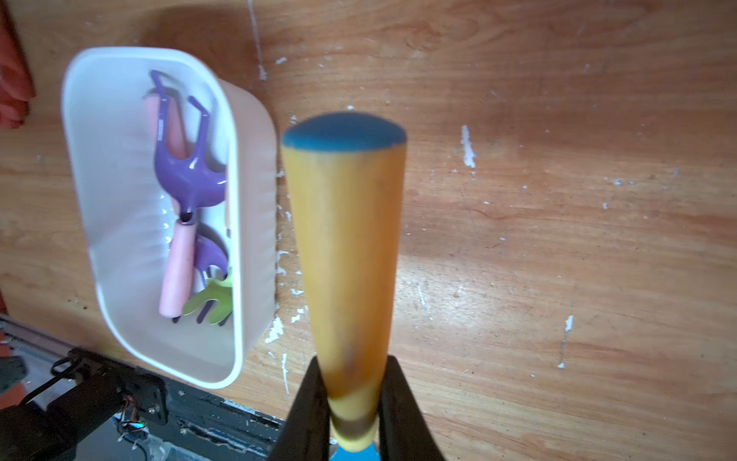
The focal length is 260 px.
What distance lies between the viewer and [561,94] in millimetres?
160

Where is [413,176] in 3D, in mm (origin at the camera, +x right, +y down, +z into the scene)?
(39, -36, 197)

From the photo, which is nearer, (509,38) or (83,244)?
(509,38)

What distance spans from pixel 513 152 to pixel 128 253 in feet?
1.154

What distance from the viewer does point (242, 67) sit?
21.9 centimetres

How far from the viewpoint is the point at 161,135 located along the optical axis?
8.89 inches

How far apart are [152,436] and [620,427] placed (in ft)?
1.913

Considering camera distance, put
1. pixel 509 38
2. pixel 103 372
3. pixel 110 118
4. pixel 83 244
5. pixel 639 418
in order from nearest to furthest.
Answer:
1. pixel 509 38
2. pixel 639 418
3. pixel 110 118
4. pixel 83 244
5. pixel 103 372

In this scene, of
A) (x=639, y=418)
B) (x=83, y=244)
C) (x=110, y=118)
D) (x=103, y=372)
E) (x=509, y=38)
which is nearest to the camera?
(x=509, y=38)

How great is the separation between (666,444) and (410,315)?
0.196 meters

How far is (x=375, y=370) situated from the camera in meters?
0.070

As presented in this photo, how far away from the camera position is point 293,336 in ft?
0.884

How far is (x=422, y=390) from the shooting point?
236 mm

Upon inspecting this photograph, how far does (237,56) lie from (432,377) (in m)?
0.310

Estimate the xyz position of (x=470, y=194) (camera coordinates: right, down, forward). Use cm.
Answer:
(8.0, -2.2, 18.8)

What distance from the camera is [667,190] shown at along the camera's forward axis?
0.155 meters

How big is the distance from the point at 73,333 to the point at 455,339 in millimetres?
570

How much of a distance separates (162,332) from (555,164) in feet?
1.216

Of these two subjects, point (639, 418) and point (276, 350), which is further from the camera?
point (276, 350)

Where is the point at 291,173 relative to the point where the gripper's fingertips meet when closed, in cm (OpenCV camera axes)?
(-1.4, -6.0, -4.5)

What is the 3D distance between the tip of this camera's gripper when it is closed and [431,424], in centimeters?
20.1

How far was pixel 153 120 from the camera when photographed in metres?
0.233

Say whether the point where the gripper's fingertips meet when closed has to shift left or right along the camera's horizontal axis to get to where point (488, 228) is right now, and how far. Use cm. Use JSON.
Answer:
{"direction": "right", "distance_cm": 9.3}

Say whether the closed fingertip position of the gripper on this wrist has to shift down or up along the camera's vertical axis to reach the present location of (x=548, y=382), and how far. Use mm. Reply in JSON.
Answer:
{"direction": "down", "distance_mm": 63}

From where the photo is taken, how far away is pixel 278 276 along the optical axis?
0.850 feet

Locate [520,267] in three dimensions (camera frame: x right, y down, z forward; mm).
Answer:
(117, 29, 189)

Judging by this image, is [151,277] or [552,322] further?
[151,277]
